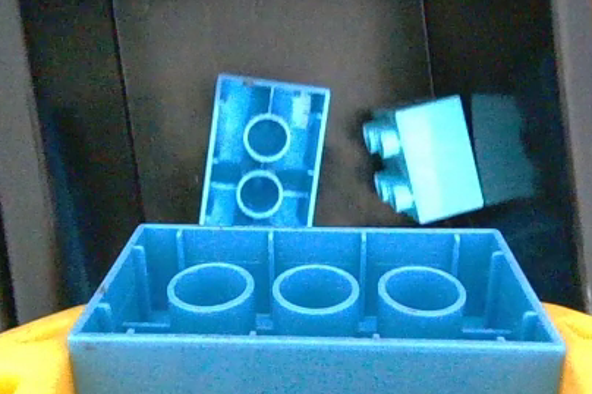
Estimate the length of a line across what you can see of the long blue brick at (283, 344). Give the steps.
Real span ≈ 6.2 cm
Edge pixels: (69, 341), (563, 350)
Span in pixels = sqrt((563 - 69)^2 + (350 - 341)^2) = 494 px
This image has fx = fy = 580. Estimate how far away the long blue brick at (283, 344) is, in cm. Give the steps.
Distance from the camera = focal length * real span / span in pixels = 580 * 6.2 / 494 = 7.3 cm
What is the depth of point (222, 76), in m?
0.157
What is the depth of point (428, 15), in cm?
18.4
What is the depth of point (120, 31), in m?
0.177
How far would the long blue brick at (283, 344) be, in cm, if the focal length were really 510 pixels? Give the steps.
Distance from the camera = focal length * real span / span in pixels = 510 * 6.2 / 494 = 6.4 cm
